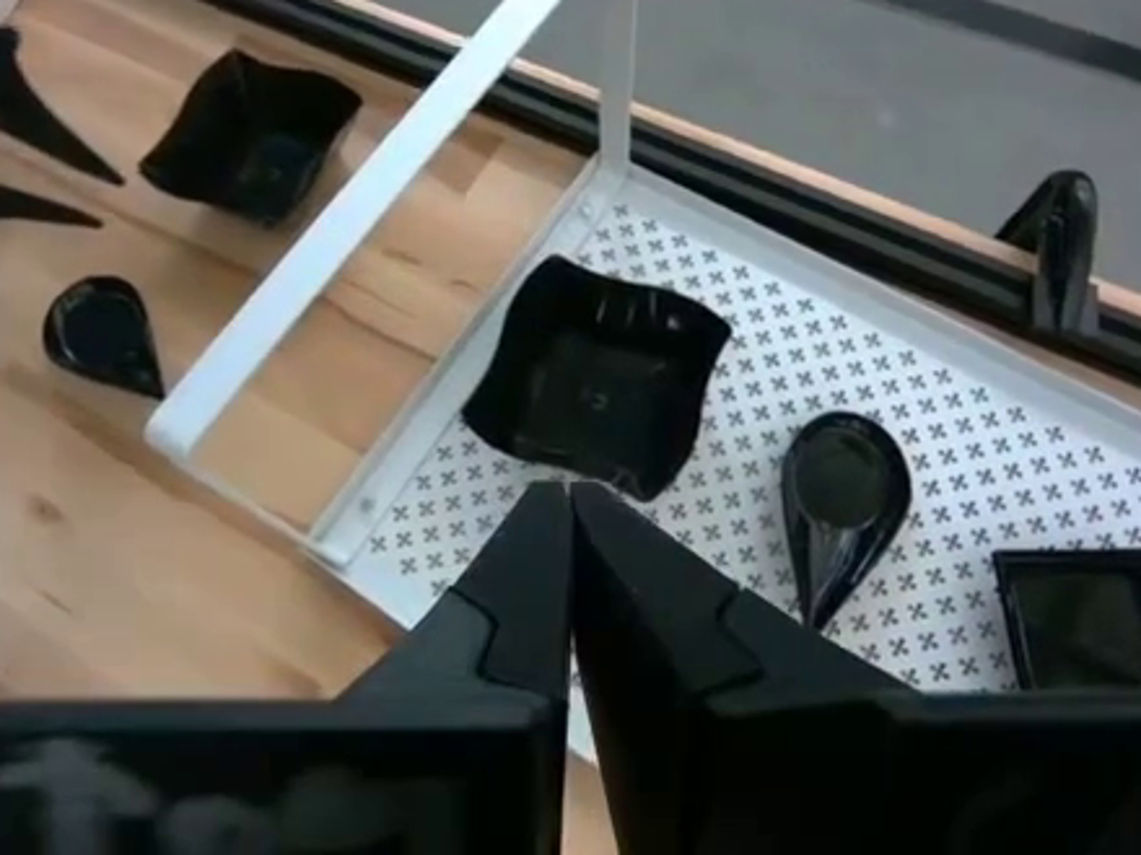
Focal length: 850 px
Which direction must the teardrop plate at pixel <838, 485> be moved, horizontally, to be centred in the photograph? -> left
Toward the teardrop plate at pixel <838, 485>, how far does the wavy square plate at pixel <592, 387> need to go in each camera direction: left/right, up/down, forward/back? Report lengths in mm. -> 94mm to the right, 39mm down and 32mm back
I'm curious, is the teardrop plate at pixel <838, 485> wider than 83mm? Answer yes or no. -> no
